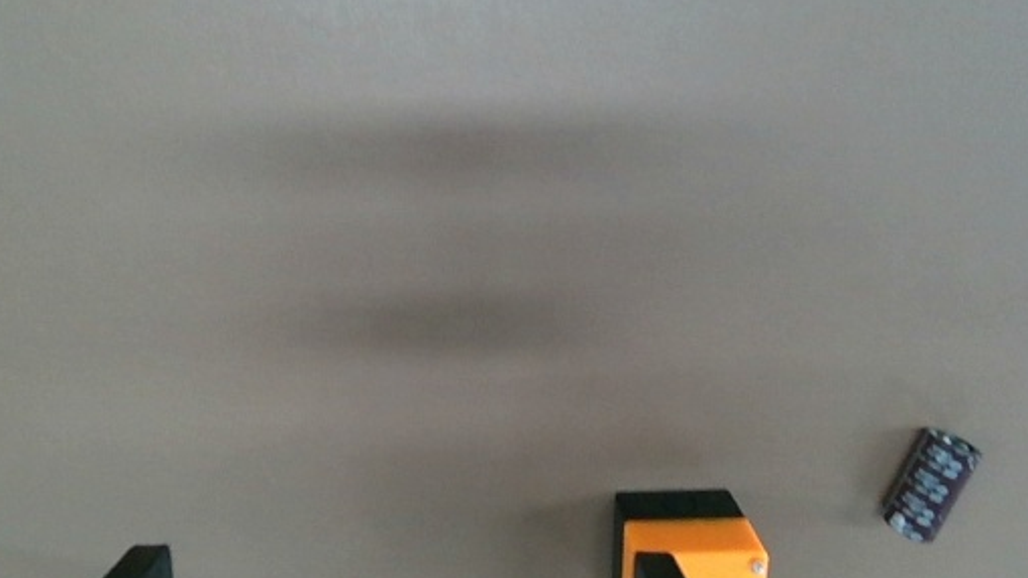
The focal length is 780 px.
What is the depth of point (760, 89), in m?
0.403
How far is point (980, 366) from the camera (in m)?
0.449
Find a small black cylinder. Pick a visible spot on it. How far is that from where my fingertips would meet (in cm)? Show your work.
Where the fingertips would meet: pixel (410, 570), depth: about 16.4 cm
Small black cylinder: pixel (926, 479), depth: about 44.9 cm
Ahead = object depth - fingertip depth = 44.9 - 16.4 = 28.5 cm
Right of the fingertips: about 28.0 cm
Down from the fingertips: about 5.3 cm
Distance = sqrt(ahead^2 + right^2 + down^2) = sqrt(28.5^2 + 28.0^2 + 5.3^2) = 40.3 cm
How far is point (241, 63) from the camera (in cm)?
40.1
